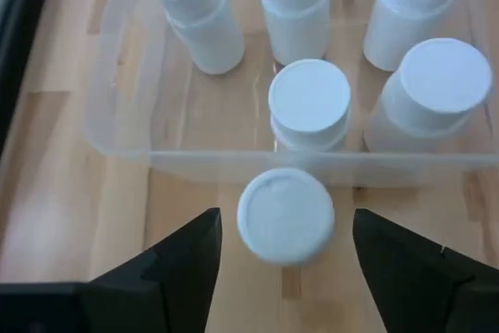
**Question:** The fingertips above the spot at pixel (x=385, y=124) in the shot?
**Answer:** no

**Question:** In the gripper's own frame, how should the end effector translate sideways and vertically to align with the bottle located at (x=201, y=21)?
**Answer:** 46 millimetres to the left; 77 millimetres up

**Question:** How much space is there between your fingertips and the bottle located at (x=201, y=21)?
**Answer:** 133 millimetres

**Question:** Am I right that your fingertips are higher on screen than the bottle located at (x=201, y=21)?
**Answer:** no

